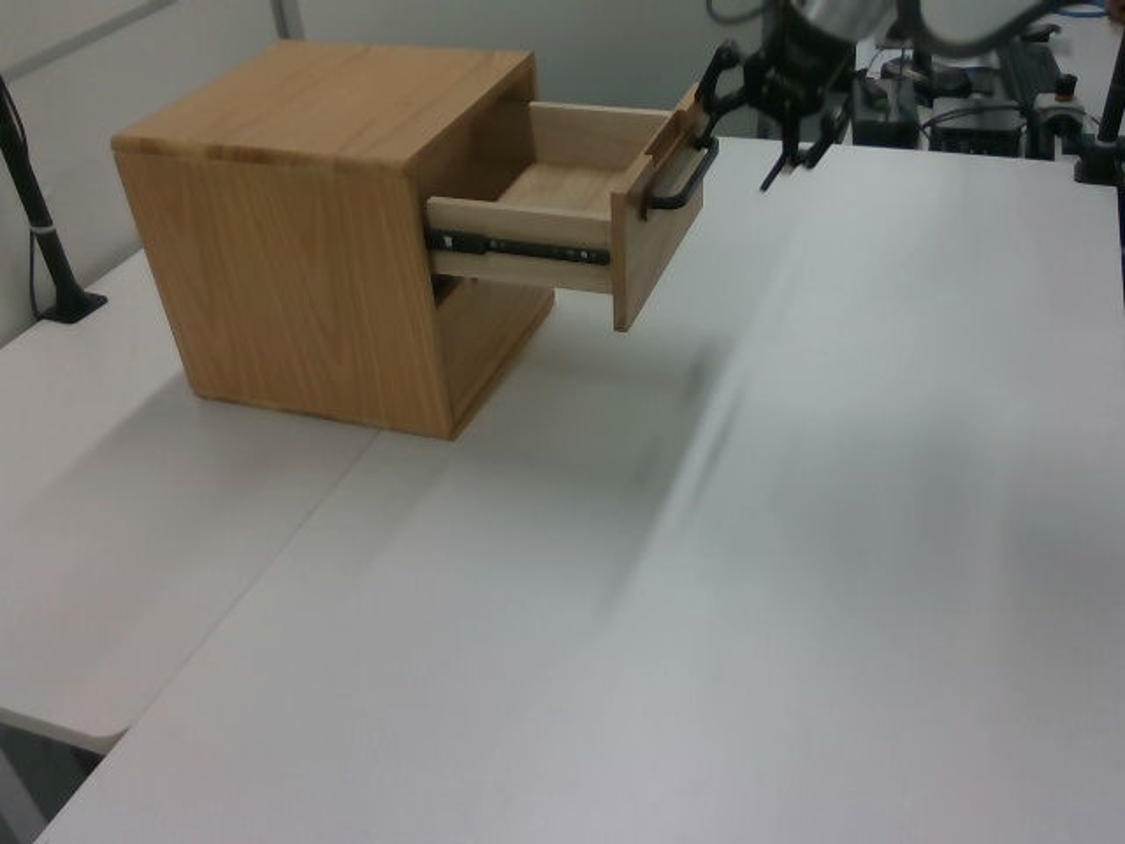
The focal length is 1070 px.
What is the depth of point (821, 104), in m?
1.012
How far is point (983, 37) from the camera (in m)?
0.816
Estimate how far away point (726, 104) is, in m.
1.041
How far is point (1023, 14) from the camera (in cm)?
80.2
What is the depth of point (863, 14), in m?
0.926
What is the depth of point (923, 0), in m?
0.816
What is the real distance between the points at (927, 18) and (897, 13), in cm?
13.9
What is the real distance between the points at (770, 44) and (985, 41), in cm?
21.6
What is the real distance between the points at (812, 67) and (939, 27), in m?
0.162
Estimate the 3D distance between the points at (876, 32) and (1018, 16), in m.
0.169
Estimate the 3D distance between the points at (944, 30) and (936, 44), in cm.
1.8
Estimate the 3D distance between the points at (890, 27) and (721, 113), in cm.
17.2
